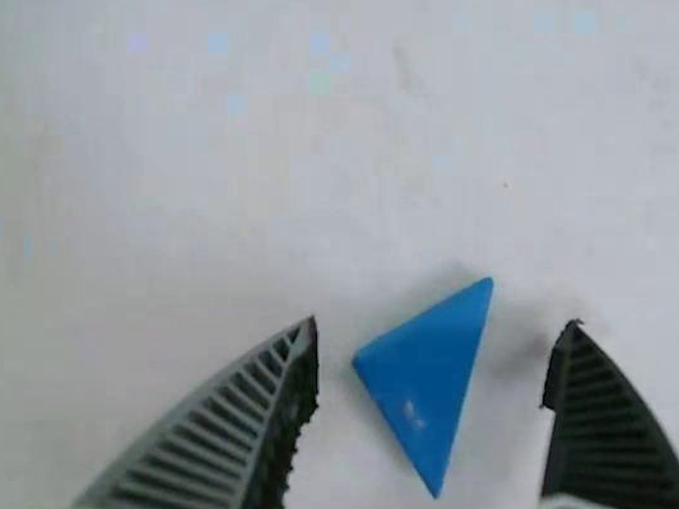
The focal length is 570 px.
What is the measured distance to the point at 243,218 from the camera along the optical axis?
119 mm

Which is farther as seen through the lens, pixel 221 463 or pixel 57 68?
pixel 57 68

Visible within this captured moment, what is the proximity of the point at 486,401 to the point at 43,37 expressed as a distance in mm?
118

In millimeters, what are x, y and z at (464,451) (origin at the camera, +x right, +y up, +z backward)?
(26, -41, -122)

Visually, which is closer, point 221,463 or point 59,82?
point 221,463

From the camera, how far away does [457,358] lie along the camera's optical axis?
4.44 inches

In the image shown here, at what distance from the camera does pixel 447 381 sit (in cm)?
11.3

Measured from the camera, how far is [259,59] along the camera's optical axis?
0.116 metres

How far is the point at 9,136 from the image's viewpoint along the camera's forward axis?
120 millimetres

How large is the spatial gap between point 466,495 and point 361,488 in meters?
0.022

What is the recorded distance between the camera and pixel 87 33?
0.117m

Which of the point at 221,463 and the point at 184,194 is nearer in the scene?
the point at 221,463

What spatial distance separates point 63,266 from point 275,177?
0.160 ft

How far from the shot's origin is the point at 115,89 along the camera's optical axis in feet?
0.388

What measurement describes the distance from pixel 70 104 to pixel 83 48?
0.012m

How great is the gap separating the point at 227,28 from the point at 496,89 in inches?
2.19

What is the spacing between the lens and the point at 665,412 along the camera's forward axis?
119 millimetres

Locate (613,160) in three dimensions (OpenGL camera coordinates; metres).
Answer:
(0.055, 0.019, -0.114)

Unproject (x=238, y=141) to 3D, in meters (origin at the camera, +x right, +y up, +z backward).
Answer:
(-0.021, 0.023, -0.118)

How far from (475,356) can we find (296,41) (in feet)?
0.237

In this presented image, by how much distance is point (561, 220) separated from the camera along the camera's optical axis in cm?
11.6
